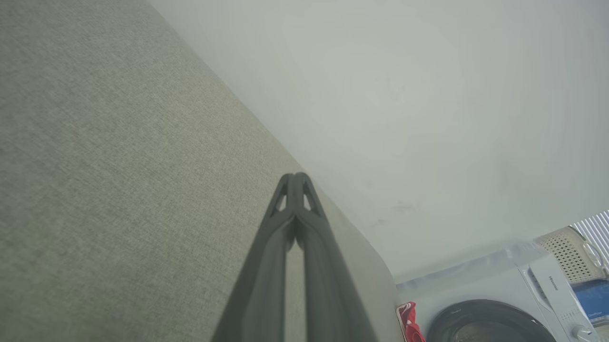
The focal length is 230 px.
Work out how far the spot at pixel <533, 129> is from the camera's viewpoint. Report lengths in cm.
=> 65.3 centimetres.
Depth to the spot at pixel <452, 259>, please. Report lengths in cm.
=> 101.9 centimetres.
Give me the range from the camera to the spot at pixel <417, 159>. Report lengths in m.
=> 0.728 metres.
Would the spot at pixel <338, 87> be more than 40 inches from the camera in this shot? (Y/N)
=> N.
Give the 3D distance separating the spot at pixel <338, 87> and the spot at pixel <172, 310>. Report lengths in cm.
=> 57.2 centimetres.
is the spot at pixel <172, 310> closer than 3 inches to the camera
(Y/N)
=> N.
